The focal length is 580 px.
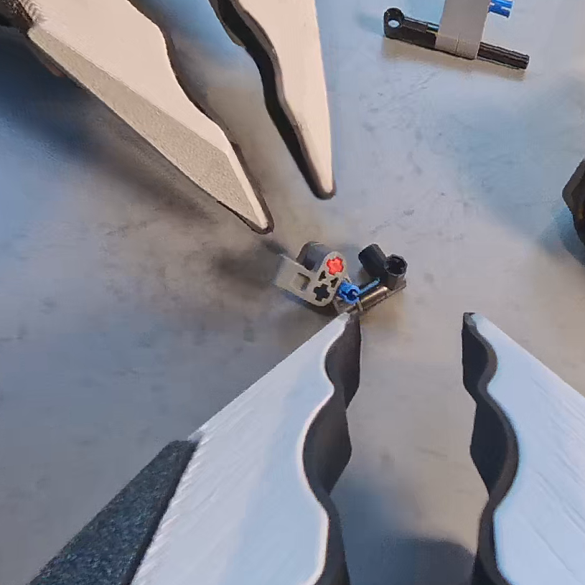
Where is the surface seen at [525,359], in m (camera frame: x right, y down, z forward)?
(0.047, 0.013, 0.106)

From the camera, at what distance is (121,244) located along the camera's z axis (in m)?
0.193

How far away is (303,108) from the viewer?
0.529 ft

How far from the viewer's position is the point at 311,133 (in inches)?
6.44

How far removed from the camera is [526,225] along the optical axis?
0.185m

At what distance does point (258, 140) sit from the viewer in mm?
208

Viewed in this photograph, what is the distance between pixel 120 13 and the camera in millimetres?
149

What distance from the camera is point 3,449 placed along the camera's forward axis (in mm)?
166

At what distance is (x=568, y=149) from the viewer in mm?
198

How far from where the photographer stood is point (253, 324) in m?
0.177
